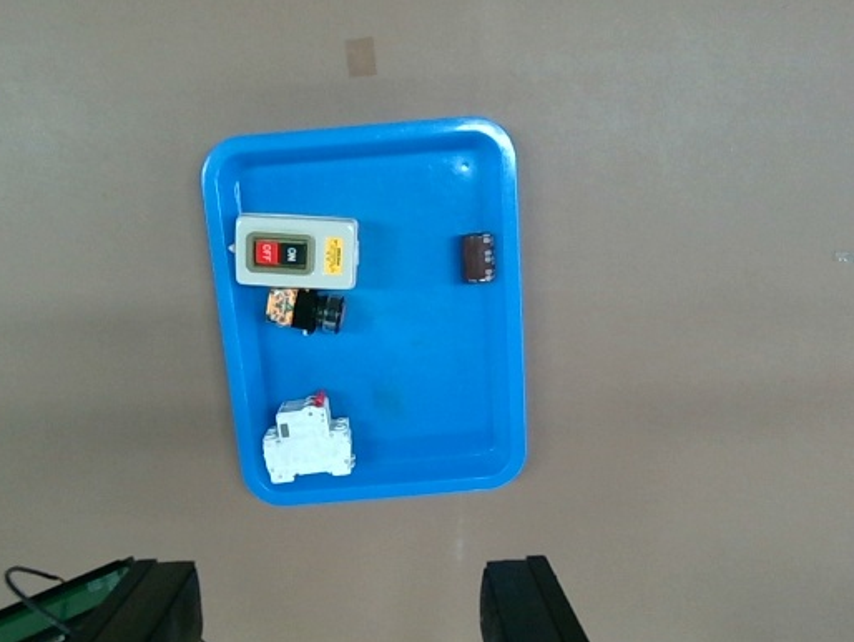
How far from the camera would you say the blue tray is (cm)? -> Around 61.8 cm.
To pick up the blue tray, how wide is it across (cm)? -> Around 26.5 cm.
